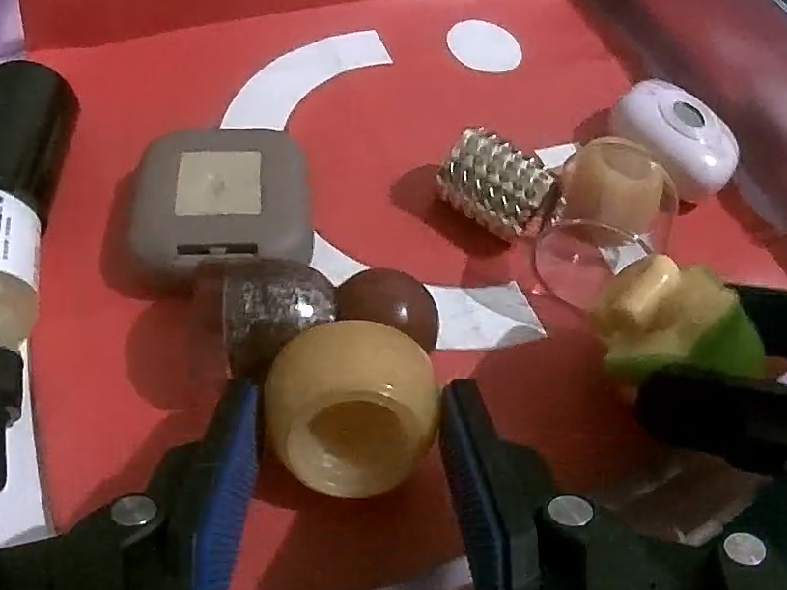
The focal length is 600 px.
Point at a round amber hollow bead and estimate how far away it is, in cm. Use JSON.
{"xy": [353, 409], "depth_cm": 11.4}
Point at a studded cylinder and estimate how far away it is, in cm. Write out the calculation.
Position in the image: (493, 185)
Opposite edges: (448, 154), (550, 215)
Size in the image = √((550 - 448)² + (215 - 154)²) = 119 px
Actual size ≈ 3.5 cm
Depth = focal length × actual size / size in the image = 600 × 3.5 / 119 = 17.6 cm
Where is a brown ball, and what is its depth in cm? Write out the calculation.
Position in the image: (389, 306)
Opposite edges: (341, 284), (440, 322)
Size in the image = √((440 - 341)² + (322 - 284)²) = 106 px
Actual size ≈ 2.5 cm
Depth = focal length × actual size / size in the image = 600 × 2.5 / 106 = 14.2 cm
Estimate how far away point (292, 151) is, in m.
0.165
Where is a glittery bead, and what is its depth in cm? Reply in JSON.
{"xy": [271, 306], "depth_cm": 12.7}
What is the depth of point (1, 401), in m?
0.116
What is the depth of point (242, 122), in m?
0.192
